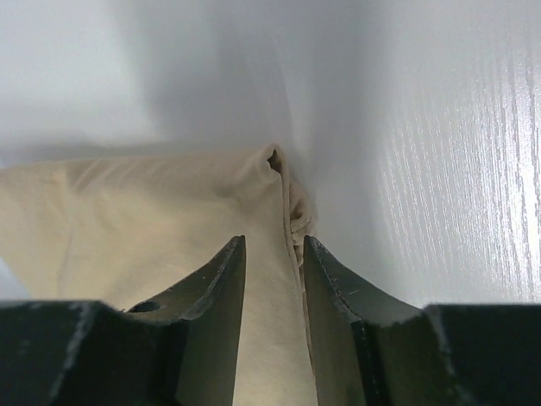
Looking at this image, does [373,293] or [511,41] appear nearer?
[373,293]

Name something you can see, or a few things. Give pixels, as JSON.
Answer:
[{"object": "tan cloth", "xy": [126, 211]}]

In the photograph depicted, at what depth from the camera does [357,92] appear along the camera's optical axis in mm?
154

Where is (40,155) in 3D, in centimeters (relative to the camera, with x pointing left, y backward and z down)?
(16.9, -24.7, -3.5)

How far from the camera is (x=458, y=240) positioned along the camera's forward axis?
161 mm

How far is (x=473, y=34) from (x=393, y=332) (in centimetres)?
13.8

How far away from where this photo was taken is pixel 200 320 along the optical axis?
0.06 metres

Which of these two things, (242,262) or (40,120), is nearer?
(242,262)

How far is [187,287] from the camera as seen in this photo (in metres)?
0.09

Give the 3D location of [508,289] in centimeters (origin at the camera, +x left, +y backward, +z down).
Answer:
(-11.8, -16.2, 4.3)

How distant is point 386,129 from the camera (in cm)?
15.4

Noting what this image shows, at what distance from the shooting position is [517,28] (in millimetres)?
124

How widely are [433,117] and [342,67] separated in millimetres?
46

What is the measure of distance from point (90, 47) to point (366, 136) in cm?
16.7

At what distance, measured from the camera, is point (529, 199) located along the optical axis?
0.468 ft

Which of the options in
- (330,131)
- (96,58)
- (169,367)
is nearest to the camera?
(169,367)

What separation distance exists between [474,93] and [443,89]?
12 millimetres

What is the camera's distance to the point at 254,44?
0.16 meters
